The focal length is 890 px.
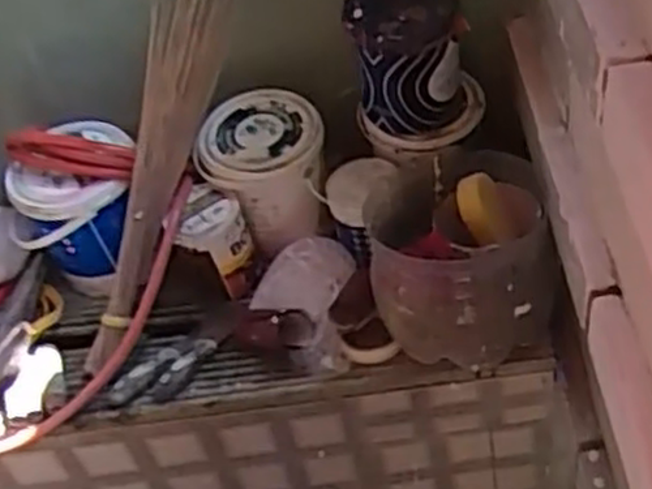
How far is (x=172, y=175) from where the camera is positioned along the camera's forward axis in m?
1.258

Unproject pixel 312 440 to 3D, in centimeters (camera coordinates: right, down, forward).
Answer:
(-1.6, 27.5, 126.8)

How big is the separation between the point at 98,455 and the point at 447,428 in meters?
0.481

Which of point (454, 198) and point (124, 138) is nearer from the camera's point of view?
point (454, 198)

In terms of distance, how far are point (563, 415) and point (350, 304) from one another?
358 millimetres

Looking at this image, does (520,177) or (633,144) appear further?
(520,177)

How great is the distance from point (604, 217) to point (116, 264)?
0.725 m

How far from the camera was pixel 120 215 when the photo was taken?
1373 millimetres

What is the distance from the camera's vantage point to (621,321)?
886 millimetres

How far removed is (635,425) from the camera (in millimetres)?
813

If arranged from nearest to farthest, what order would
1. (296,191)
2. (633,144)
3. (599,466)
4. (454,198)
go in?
(633,144) < (599,466) < (454,198) < (296,191)

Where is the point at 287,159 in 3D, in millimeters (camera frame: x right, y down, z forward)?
(-49, -117, 1260)

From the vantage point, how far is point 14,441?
1.232 meters

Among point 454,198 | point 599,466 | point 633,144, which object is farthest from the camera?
point 454,198

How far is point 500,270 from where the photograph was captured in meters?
1.043

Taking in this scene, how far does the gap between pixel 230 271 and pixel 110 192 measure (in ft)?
0.632

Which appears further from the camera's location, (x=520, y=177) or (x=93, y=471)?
(x=93, y=471)

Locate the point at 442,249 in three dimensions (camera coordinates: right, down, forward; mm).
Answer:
(146, 7, 1099)

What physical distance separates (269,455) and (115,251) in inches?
15.02

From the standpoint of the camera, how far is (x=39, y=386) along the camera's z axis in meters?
1.248

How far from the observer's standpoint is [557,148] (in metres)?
1.119

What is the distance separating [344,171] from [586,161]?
0.343 m

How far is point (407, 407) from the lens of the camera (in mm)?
1231
